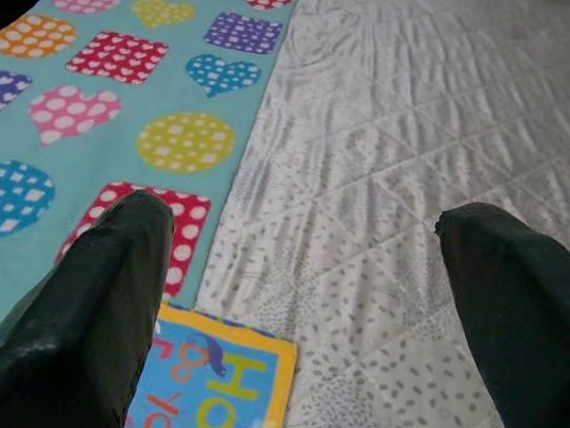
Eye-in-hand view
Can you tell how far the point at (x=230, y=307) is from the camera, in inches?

approximately 17.3 inches

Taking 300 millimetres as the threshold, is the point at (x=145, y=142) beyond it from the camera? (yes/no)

yes

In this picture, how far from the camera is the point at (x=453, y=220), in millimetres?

approximately 98 millimetres

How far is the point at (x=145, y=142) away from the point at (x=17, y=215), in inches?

approximately 7.3 inches

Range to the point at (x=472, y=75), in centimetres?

approximately 84.1 centimetres

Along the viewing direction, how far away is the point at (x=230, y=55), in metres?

approximately 0.767 metres

